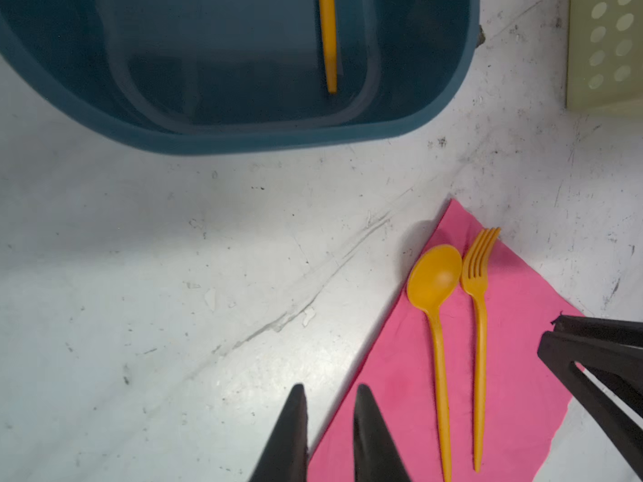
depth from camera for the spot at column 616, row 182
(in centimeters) approximately 26 cm
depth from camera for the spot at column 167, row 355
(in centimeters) approximately 16 cm
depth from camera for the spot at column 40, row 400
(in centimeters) approximately 15 cm
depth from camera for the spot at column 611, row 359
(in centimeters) approximately 13 cm
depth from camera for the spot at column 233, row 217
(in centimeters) approximately 17 cm
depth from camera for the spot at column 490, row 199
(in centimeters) approximately 22 cm
